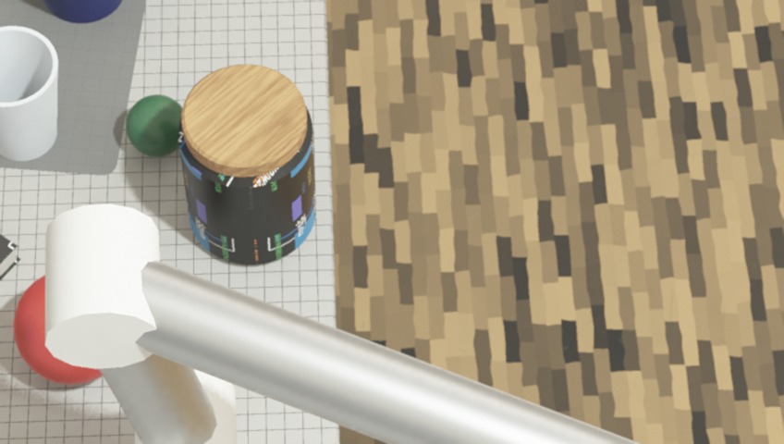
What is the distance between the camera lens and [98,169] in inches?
65.06

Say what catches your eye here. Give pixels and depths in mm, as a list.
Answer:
- ball [154,125]: 1625 mm

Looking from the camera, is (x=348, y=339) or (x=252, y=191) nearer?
(x=348, y=339)

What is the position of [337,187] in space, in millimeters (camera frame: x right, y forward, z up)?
(-59, 2625, 38)

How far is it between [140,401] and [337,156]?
1313 mm

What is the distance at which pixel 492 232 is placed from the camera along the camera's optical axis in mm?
2595

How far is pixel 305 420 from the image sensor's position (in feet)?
5.093

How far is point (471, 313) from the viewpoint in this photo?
8.342ft

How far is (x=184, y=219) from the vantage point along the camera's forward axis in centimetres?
163.2

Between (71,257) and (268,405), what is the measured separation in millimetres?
326

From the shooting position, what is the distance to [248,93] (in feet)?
5.047

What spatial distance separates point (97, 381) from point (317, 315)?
150mm

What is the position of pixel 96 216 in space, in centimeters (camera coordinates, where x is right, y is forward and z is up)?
(-15.5, 126.9, 0.3)

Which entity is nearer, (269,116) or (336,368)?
(336,368)

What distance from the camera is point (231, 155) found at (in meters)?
1.513

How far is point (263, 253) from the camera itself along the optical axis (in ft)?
5.237

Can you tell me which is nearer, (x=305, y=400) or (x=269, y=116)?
(x=305, y=400)

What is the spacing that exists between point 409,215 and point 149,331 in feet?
4.451
